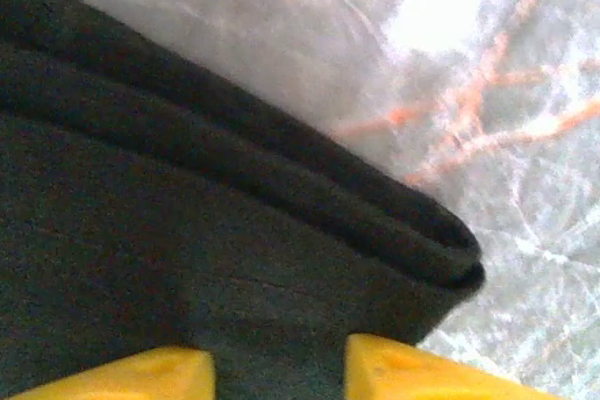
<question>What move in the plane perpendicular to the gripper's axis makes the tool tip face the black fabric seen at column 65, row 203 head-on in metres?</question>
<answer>0.029 meters left and 0.035 meters up in the tool frame.</answer>
